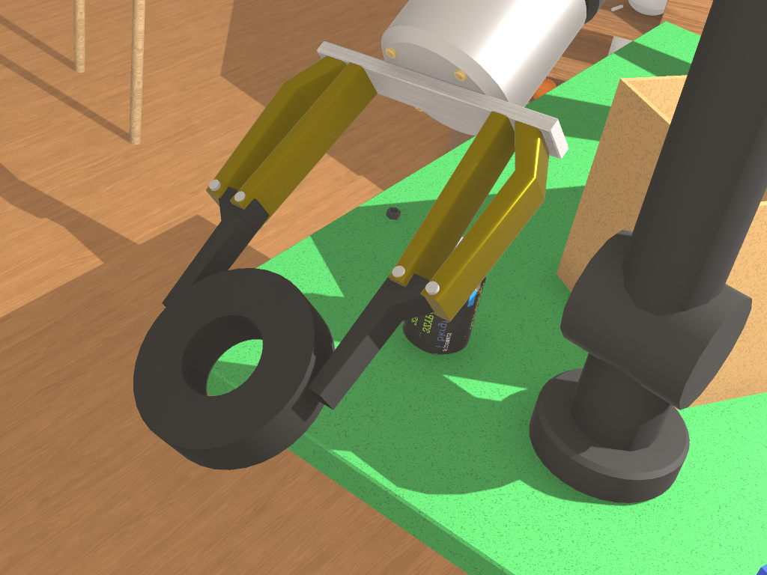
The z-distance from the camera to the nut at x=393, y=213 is 113.7 cm.
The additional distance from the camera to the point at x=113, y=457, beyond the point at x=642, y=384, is 110.2 cm.
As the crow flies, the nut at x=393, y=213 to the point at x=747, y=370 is 38.0 cm.
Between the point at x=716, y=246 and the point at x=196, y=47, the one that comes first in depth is the point at x=716, y=246.
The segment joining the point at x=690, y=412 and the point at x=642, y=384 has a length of 17.3 cm.
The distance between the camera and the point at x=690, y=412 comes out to 97.9 cm.
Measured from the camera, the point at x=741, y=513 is 89.0 cm away.
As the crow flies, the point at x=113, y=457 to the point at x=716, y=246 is 140.9 cm.
